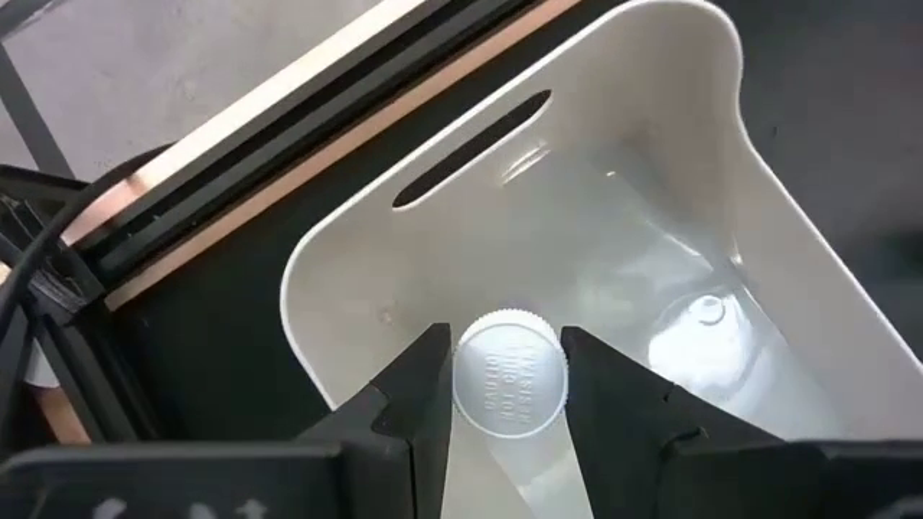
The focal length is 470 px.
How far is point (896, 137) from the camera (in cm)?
18.6
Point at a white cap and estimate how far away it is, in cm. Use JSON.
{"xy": [511, 361], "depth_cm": 9.7}
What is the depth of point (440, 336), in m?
0.098
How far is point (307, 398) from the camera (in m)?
0.215
